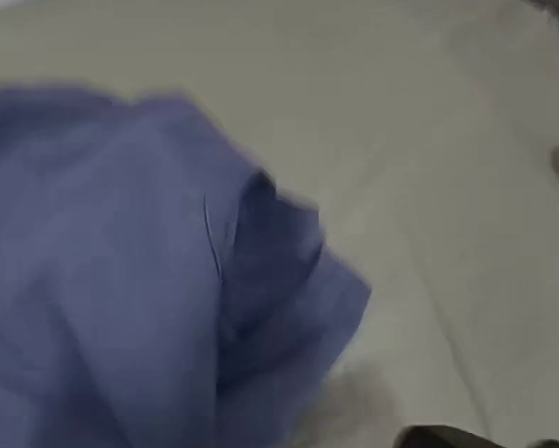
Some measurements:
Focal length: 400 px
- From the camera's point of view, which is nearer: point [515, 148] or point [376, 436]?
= point [376, 436]
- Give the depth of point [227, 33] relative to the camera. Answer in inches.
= 17.7
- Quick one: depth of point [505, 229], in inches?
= 10.4
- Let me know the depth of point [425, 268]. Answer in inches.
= 9.4
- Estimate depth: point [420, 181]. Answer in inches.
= 11.4
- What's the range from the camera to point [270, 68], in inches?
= 15.2
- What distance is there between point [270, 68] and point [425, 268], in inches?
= 9.9
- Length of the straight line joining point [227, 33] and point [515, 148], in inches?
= 13.3
